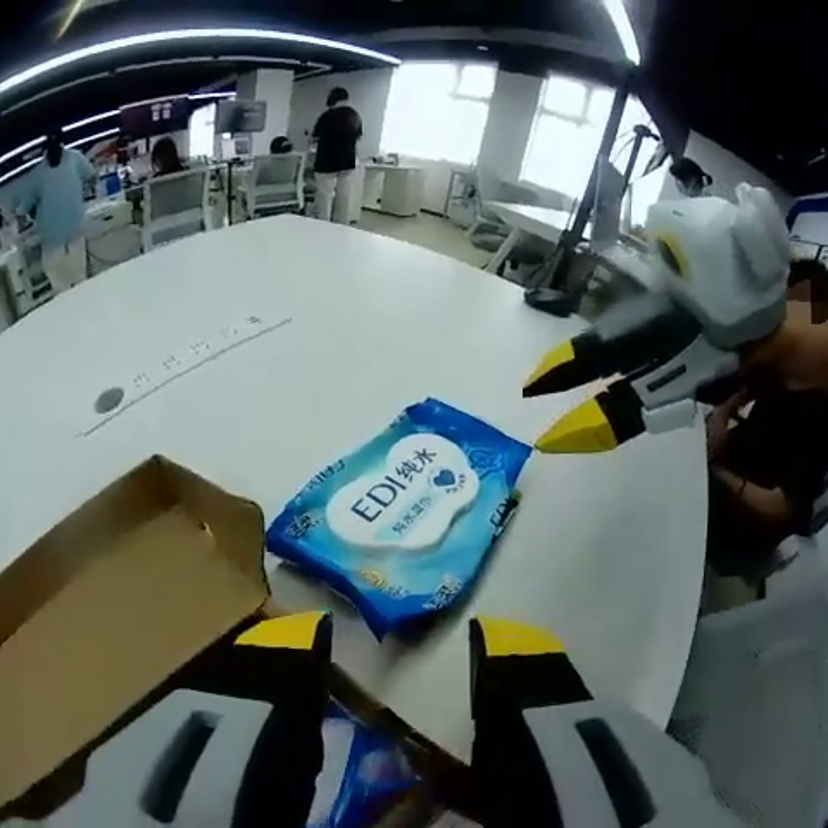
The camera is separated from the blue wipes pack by 22.4 cm.
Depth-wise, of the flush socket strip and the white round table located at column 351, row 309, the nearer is the flush socket strip.
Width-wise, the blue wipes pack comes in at 11.6 cm.
